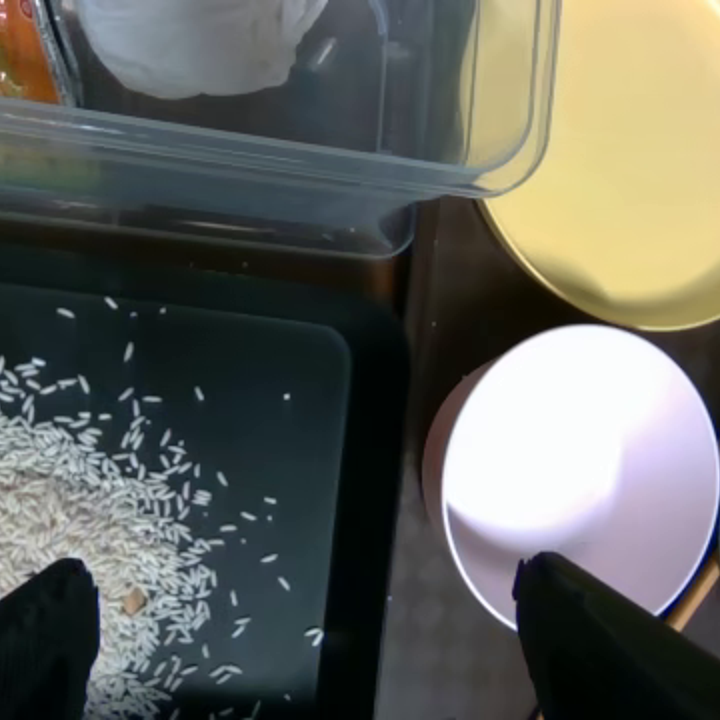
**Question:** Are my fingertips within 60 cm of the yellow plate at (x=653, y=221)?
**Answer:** Yes.

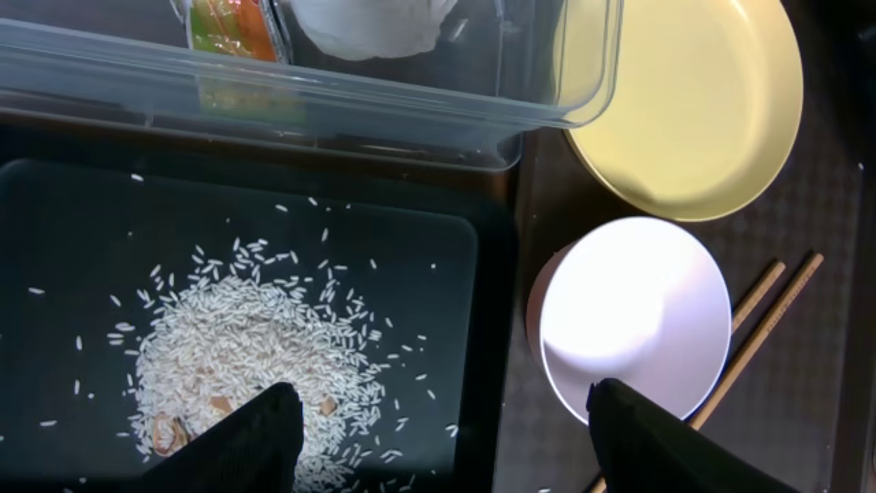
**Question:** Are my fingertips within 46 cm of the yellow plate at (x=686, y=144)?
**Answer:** Yes.

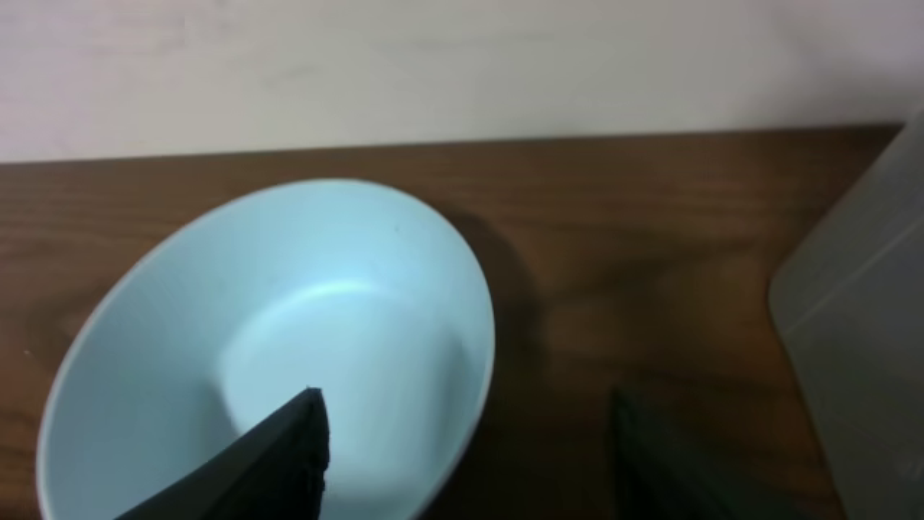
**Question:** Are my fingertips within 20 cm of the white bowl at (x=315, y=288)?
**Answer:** Yes.

